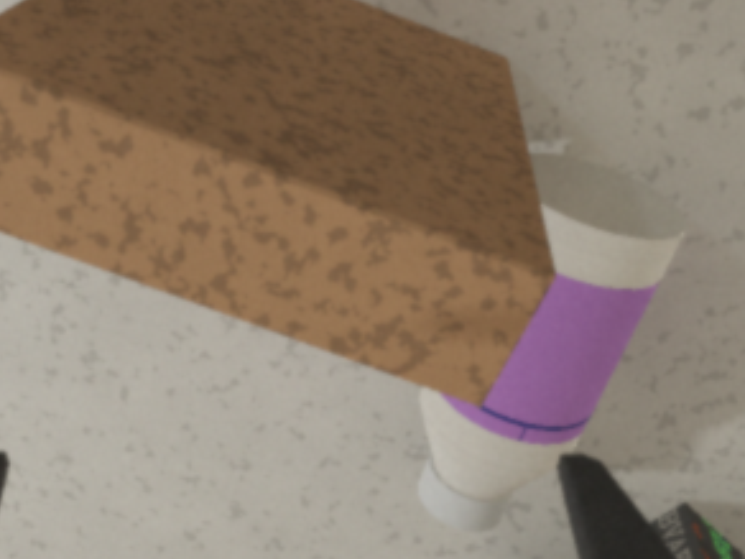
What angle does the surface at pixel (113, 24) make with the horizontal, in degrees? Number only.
90

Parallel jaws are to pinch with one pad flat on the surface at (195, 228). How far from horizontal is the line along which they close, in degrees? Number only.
90

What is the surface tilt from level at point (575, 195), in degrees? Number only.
90

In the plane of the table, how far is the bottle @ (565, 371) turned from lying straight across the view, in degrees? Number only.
74

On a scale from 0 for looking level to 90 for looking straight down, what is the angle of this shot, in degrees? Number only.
62

